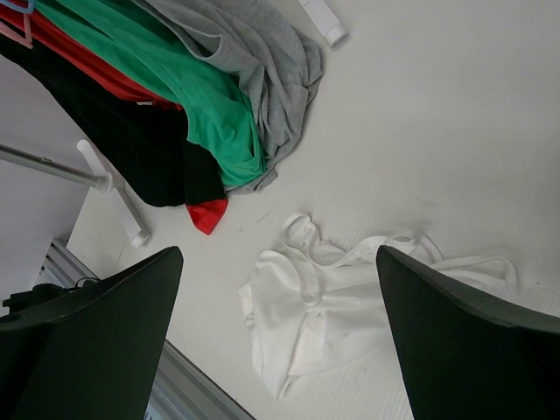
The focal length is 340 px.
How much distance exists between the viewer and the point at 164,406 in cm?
49.9

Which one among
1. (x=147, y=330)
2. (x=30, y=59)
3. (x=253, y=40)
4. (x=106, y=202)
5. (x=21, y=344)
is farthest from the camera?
(x=106, y=202)

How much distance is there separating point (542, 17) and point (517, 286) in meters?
0.27

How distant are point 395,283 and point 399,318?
0.041 ft

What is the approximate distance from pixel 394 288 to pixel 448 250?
0.25 metres

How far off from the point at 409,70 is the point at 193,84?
263mm

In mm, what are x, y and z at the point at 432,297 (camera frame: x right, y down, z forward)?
(43, 24, 97)

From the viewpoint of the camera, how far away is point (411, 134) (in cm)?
39.0

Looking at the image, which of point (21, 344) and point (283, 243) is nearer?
point (21, 344)

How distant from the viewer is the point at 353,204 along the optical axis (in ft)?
1.35

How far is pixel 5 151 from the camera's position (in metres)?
0.54

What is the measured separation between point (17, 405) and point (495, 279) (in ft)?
1.16

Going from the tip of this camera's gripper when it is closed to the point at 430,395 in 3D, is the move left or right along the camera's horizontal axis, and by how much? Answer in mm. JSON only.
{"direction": "right", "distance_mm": 45}

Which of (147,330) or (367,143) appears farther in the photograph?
(367,143)

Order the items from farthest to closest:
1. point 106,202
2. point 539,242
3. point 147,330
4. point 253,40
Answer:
point 106,202 > point 253,40 > point 539,242 > point 147,330

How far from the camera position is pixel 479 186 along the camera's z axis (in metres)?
0.34

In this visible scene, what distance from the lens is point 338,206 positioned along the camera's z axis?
421 millimetres

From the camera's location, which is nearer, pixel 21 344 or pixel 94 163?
pixel 21 344

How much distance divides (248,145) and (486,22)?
12.10 inches

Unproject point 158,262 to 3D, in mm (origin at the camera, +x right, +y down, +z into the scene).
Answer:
(-45, 17, 125)

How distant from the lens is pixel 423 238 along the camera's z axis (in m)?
0.36

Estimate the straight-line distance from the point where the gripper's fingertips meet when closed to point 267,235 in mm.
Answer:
321

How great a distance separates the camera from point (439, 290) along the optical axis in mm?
94

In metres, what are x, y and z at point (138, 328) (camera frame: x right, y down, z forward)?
(-0.045, 0.036, 0.108)

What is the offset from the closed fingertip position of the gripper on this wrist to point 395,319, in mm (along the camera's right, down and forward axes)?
(45, 22, -21)

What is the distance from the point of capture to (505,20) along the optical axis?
36.2 centimetres

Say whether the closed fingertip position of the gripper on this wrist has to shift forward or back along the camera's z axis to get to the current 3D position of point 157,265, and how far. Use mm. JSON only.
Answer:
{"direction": "back", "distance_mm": 26}
